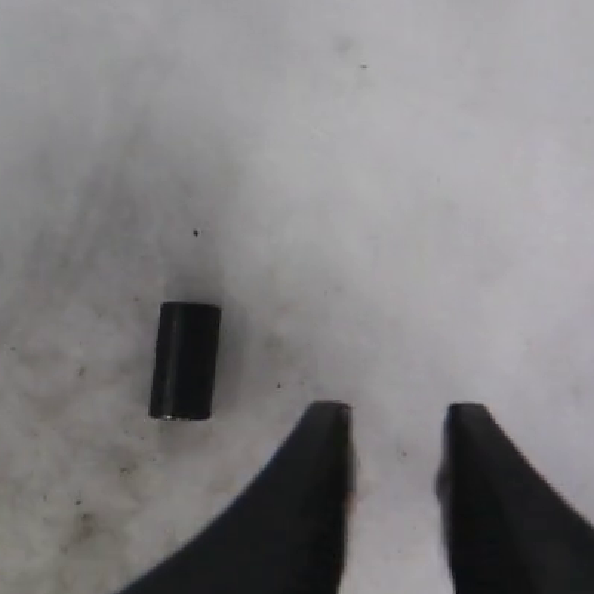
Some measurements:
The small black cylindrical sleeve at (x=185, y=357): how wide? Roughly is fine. 0.02 m or so.
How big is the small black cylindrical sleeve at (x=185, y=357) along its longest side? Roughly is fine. About 0.03 m, I think.
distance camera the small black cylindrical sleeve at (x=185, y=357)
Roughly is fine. Maybe 0.21 m.
